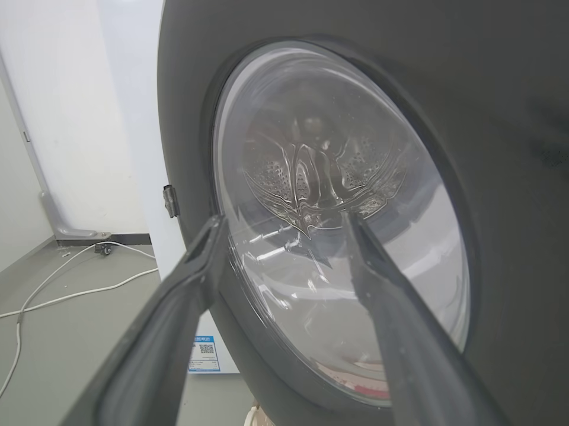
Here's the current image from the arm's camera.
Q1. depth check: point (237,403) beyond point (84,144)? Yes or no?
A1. No.

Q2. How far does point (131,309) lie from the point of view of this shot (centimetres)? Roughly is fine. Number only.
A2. 89

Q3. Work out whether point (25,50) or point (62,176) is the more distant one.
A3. point (62,176)

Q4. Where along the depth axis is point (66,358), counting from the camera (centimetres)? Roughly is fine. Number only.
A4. 74

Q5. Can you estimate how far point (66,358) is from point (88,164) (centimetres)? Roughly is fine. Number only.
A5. 67

